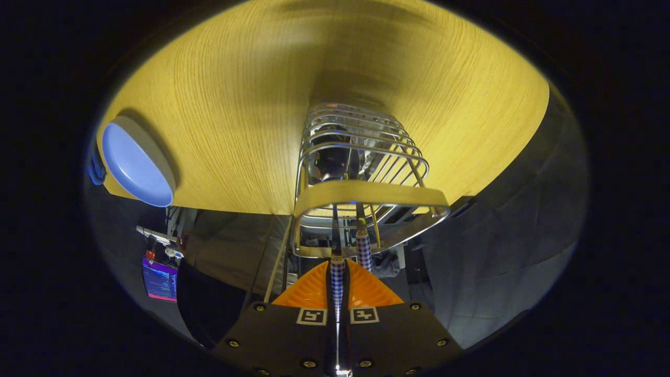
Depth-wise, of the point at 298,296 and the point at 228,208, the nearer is the point at 298,296.
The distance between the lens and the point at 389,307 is 6.3 centimeters.
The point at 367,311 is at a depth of 6.2 centimeters.
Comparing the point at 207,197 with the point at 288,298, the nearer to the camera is the point at 288,298.
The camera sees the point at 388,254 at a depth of 88.6 centimeters.
